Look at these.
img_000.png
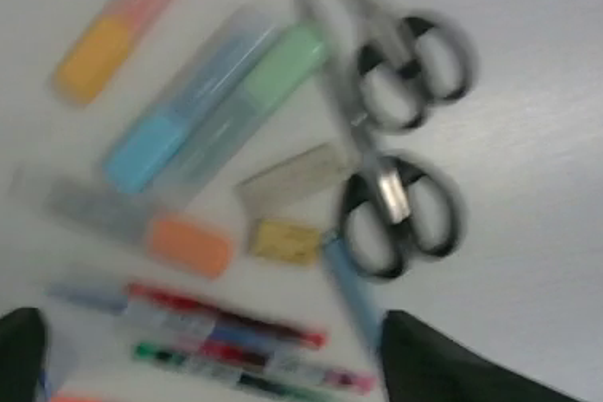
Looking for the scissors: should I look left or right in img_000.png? Right.
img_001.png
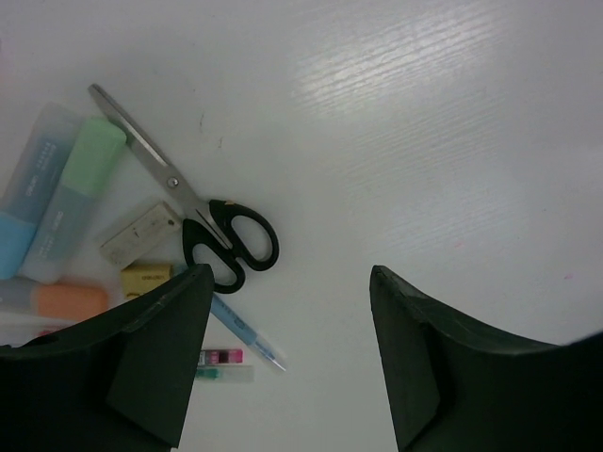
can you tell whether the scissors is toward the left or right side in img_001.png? Left.
